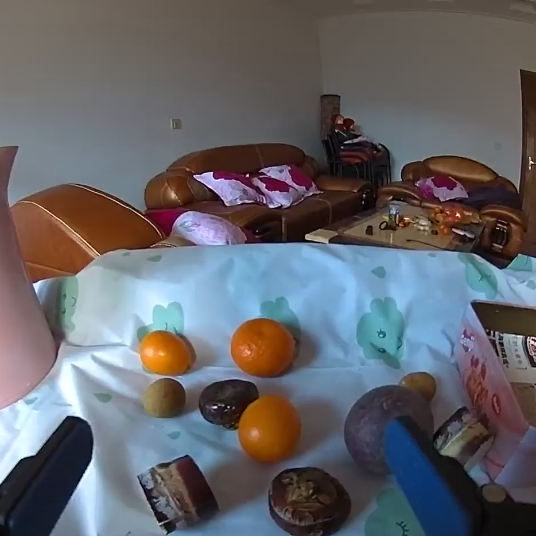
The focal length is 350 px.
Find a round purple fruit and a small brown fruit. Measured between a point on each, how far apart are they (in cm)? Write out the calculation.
Round purple fruit: pixel (372, 426), depth ≈ 16.3 cm
Small brown fruit: pixel (164, 396), depth ≈ 22.4 cm
Offset in the image plane ≈ 11.6 cm
Depth offset = 22.4 − 16.3 = 6.1 cm
Total distance = √(offset in the image plane² + depth offset²) = √(11.6² + 6.1²) = 13.1 cm
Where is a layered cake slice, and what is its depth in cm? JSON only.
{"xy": [178, 491], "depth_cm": 14.7}
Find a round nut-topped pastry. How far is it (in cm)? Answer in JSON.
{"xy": [309, 502], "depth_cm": 14.6}
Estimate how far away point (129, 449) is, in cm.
20.1
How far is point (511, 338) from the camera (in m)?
0.251
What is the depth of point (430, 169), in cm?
322.9
